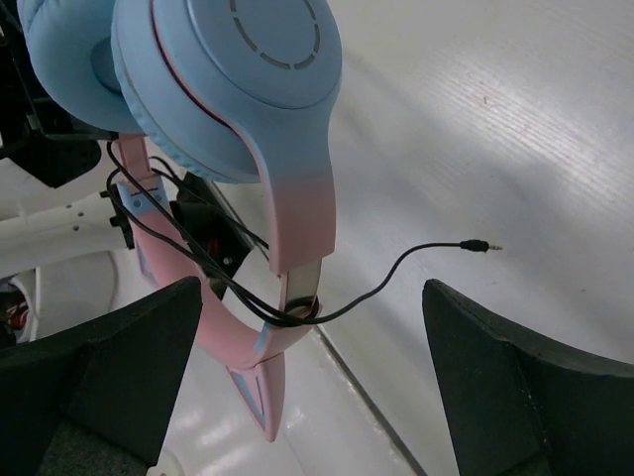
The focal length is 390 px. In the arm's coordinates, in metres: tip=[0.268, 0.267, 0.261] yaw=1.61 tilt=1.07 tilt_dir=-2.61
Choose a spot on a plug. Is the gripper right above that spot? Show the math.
Plug: at (482, 245)
Spot straight below the gripper: (310, 285)
Gap right in the image ≈ -0.022 m (measured in the arm's xy plane; from this camera angle, the point appears right of the landing spot)
Gap up in the image ≈ 0.013 m
Image right, in the arm's axes = (cos(yaw), sin(yaw)) = (cos(1.61), sin(1.61)) = (-0.039, 0.999)
Image up, in the arm's axes = (-sin(yaw), cos(yaw)) = (-0.999, -0.039)
Move = gap right * image right + gap up * image up = -0.022 * (-0.039, 0.999) + 0.013 * (-0.999, -0.039) = (-0.012, -0.022) m
Target = tip + move = (0.268, 0.267) + (-0.012, -0.022) = (0.256, 0.245) m
Distance to move = sqrt((-0.012)^2 + (-0.022)^2) = 0.025 m
Lined up (within 0.02 m)? 0.025 >= 0.02, so no
